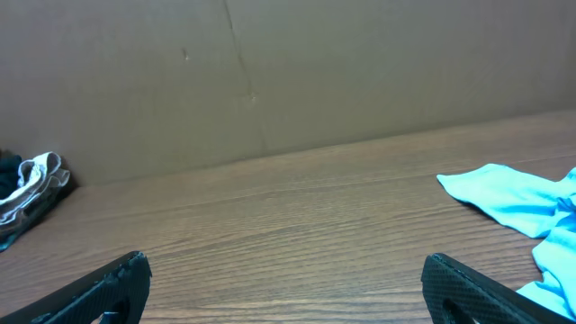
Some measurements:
Lateral offset direction of the blue fabric at [528, 202] relative to the TCP: left or right?
Answer:
Right.
How far in the gripper's pointing direction does the blue fabric at [528, 202] lie beyond the fingertips (mm)? A rough figure will do.
Answer:
Around 215 millimeters.
